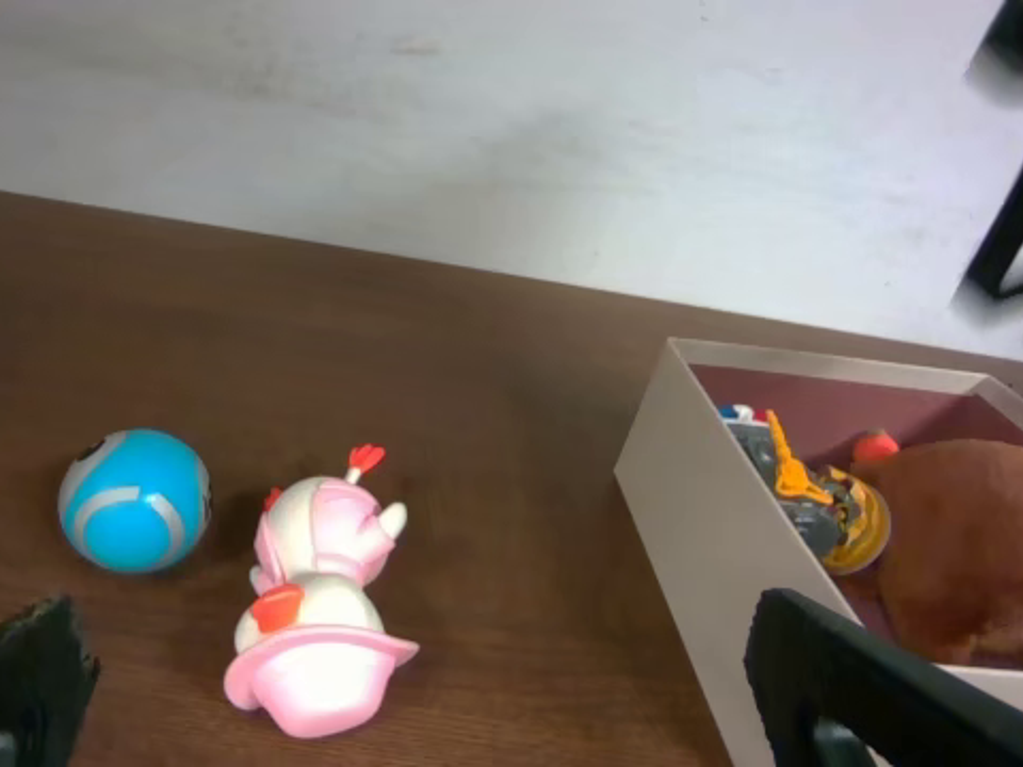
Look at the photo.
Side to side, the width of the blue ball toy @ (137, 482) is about 5.5 cm.
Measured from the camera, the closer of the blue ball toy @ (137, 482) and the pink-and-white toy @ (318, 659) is the pink-and-white toy.
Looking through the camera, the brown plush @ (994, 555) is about 29.4 cm away.
